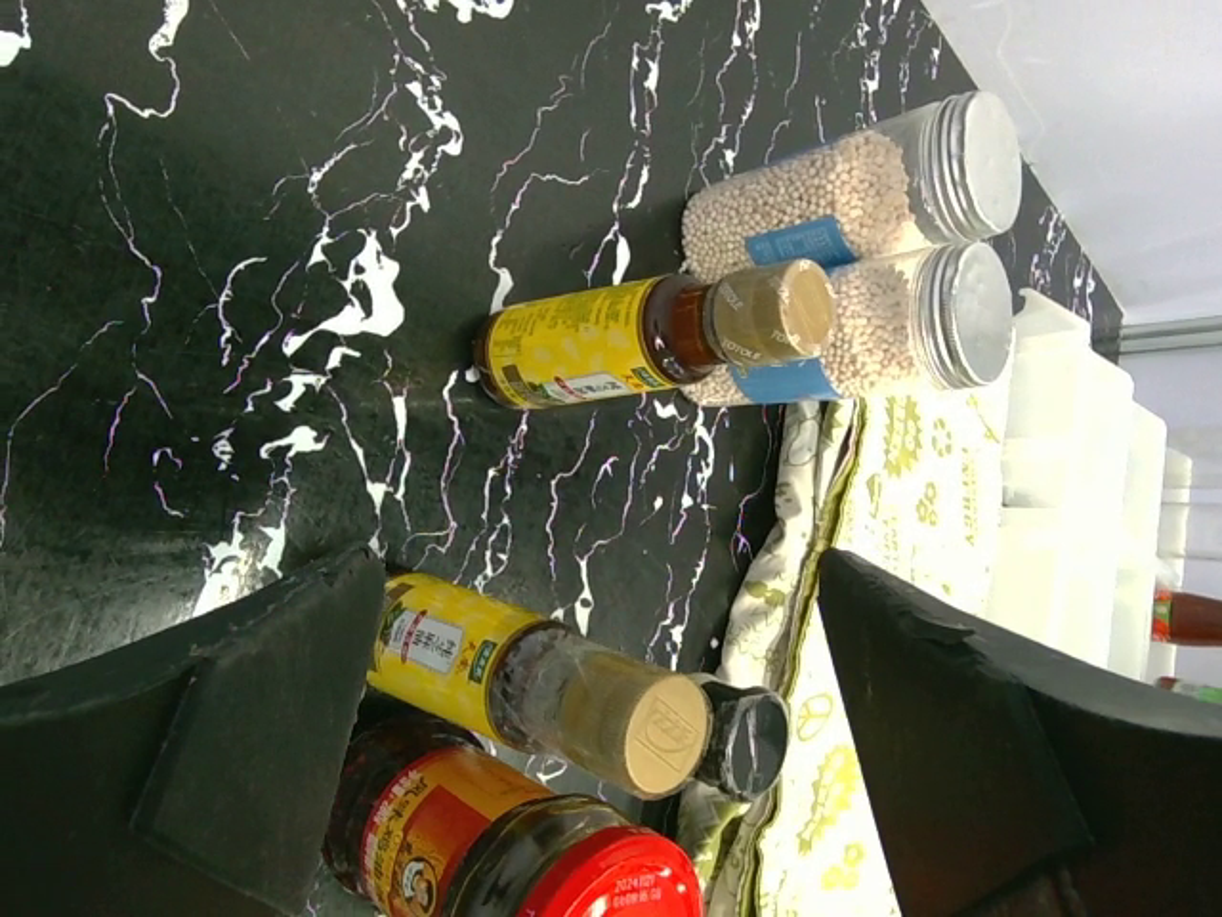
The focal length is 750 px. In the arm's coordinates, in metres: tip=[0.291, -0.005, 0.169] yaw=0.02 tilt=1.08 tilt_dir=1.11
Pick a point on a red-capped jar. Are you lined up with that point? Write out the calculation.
Red-capped jar: pixel (440, 831)
Where the gripper would land if it went straight down: (318, 527)
Offset right in the picture ≈ 0.010 m
Offset up in the picture ≈ -0.085 m
Picture right, in the arm's axes = (cos(yaw), sin(yaw)) = (cos(0.02), sin(0.02)) = (1.000, 0.020)
Picture up, in the arm's axes = (-sin(yaw), cos(yaw)) = (-0.020, 1.000)
Move = offset right × picture right + offset up × picture up = 0.010 × (1.000, 0.020) + (-0.085) × (-0.020, 1.000) = (0.012, -0.085) m
Goal = tip + move = (0.291, -0.005) + (0.012, -0.085) = (0.303, -0.090) m
Distance to move = √(0.012² + (-0.085)²) = 0.086 m
Lined up (within 0.02 m)? 0.086 ≥ 0.02, so no
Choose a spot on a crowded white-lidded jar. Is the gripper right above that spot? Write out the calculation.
Crowded white-lidded jar: pixel (930, 176)
Where the gripper would land if it went straight down: (318, 527)
Offset right in the picture ≈ 0.185 m
Offset up in the picture ≈ 0.139 m
Picture right, in the arm's axes = (cos(yaw), sin(yaw)) = (cos(0.02), sin(0.02)) = (1.000, 0.020)
Picture up, in the arm's axes = (-sin(yaw), cos(yaw)) = (-0.020, 1.000)
Move = offset right × picture right + offset up × picture up = 0.185 × (1.000, 0.020) + 0.139 × (-0.020, 1.000) = (0.182, 0.143) m
Goal = tip + move = (0.291, -0.005) + (0.182, 0.143) = (0.473, 0.138) m
Distance to move = √(0.182² + 0.143²) = 0.231 m
Lined up (within 0.02 m)? 0.231 ≥ 0.02, so no
